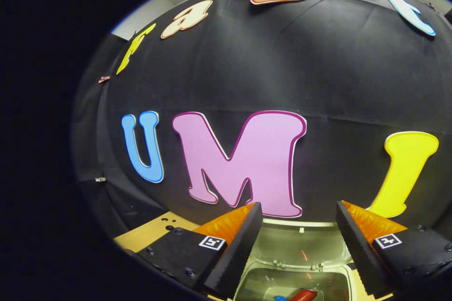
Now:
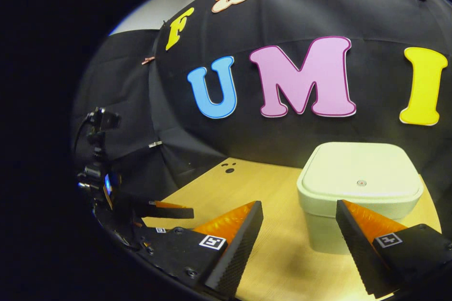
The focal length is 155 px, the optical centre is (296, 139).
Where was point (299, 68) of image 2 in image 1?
[228, 157]
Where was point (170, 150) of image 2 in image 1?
[113, 190]
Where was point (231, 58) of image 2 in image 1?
[156, 115]
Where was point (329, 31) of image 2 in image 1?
[278, 98]
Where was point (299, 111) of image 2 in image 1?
[231, 204]
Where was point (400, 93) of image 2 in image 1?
[365, 195]
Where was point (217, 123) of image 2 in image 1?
[150, 184]
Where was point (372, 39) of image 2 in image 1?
[345, 120]
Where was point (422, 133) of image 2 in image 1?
hidden
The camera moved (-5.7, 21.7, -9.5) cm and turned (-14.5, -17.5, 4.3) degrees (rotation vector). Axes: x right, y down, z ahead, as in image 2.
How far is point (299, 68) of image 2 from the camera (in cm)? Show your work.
Same point in image 1: (228, 157)
Lens distortion: too large to triangulate
Estimated depth ≈ 44.3 cm
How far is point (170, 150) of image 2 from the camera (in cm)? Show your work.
Same point in image 1: (113, 190)
Lens distortion: too large to triangulate
Estimated depth ≈ 73.1 cm
